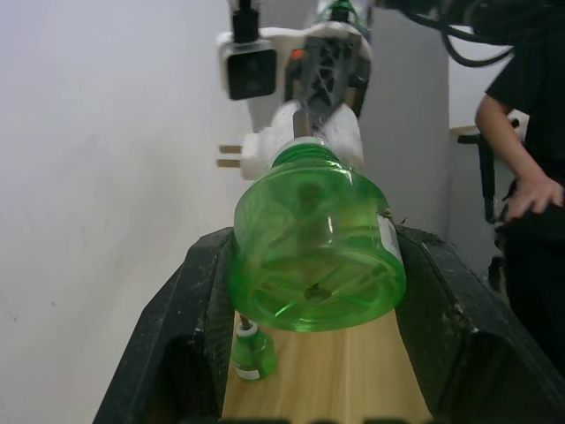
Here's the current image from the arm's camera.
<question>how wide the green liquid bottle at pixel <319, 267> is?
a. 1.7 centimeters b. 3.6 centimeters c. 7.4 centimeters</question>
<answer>b.</answer>
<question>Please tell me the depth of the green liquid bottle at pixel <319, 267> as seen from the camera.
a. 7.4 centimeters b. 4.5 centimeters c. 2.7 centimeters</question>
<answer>a.</answer>
